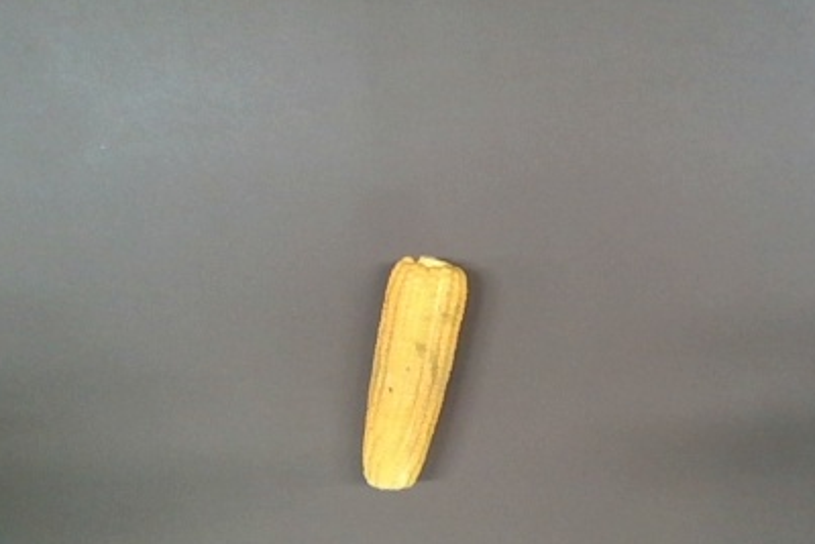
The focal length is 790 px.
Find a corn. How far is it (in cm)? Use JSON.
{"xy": [424, 304], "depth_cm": 49.2}
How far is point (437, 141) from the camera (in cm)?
51.5
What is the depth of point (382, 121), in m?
0.514
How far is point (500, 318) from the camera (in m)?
0.535
